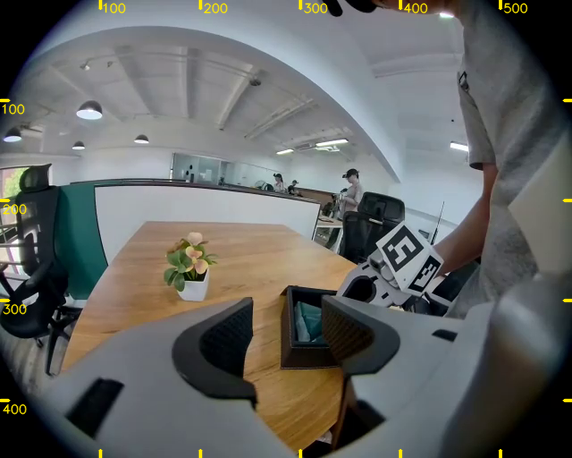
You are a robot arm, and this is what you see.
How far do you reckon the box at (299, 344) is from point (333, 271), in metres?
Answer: 0.44
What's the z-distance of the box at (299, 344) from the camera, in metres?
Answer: 0.15
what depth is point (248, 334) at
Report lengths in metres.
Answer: 0.09
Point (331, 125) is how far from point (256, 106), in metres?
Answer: 2.35
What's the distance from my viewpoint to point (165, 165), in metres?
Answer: 4.05
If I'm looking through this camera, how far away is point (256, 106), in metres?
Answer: 3.24
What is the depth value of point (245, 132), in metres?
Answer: 4.92
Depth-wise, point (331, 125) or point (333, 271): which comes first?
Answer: point (333, 271)
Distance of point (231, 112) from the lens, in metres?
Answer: 3.60
